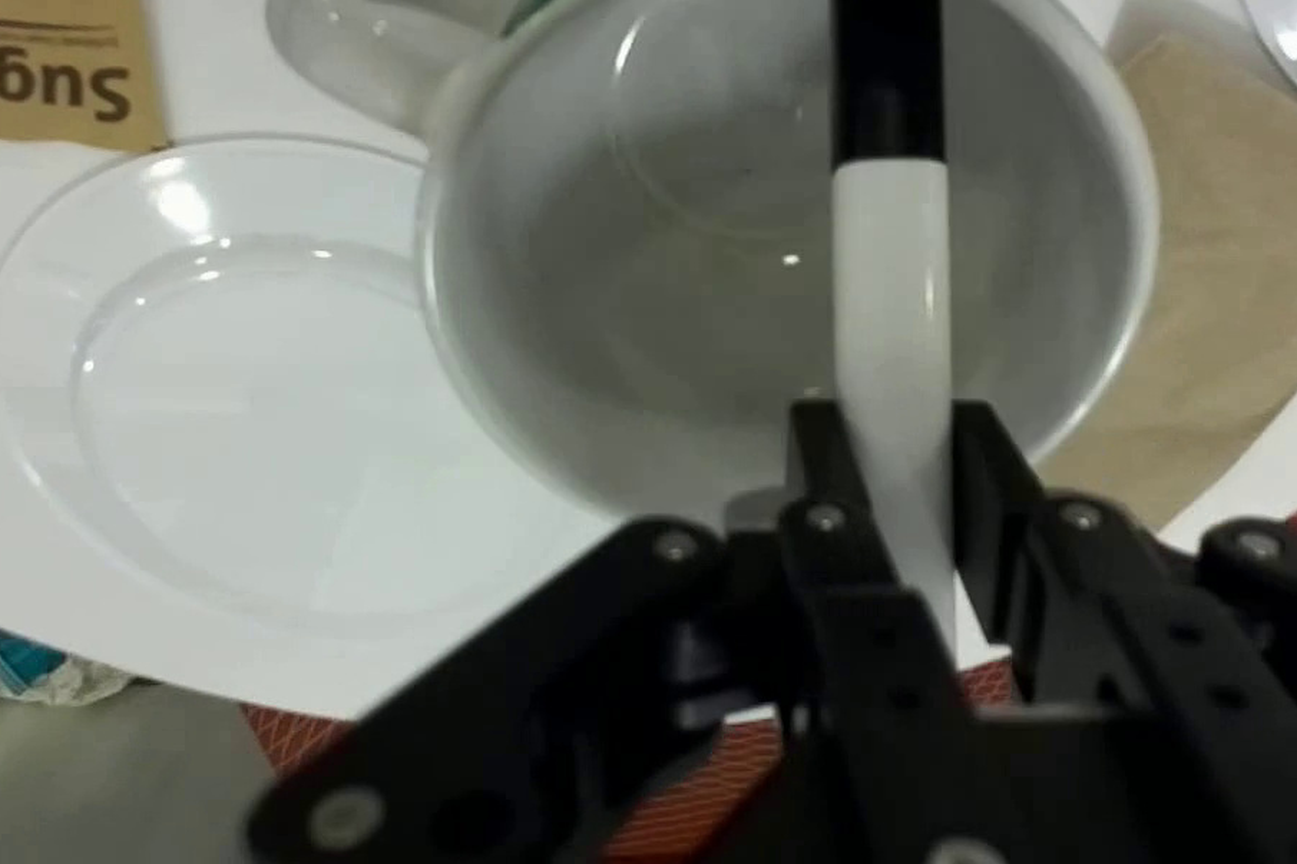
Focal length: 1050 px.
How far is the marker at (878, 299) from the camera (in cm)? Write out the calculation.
Real span ≈ 1.7 cm
Endpoints: (833, 300), (951, 299)
Span in pixels = sqrt((951 - 833)^2 + (300 - 299)^2) = 118 px
Depth = focal length * real span / span in pixels = 1050 * 1.7 / 118 = 15.1 cm
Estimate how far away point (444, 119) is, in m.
0.148
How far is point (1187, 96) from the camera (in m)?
0.238
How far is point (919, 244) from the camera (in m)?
0.155
